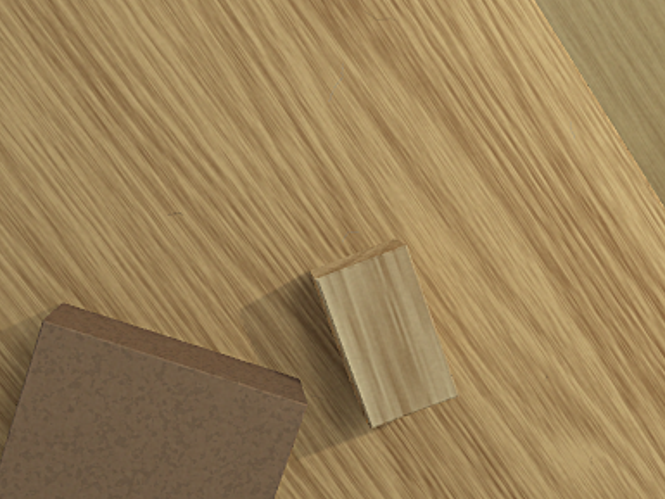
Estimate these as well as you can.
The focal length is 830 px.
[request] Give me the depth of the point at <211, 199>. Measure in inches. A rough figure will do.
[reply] I'd say 16 inches.
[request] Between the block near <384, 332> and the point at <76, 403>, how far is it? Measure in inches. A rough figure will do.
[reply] Close to 6 inches.
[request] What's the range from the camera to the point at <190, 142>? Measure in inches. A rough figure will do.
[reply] 16 inches from the camera.
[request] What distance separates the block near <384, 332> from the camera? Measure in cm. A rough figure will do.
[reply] I'd say 40 centimetres.
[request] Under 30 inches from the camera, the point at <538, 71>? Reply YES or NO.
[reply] YES
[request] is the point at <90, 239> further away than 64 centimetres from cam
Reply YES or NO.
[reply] NO
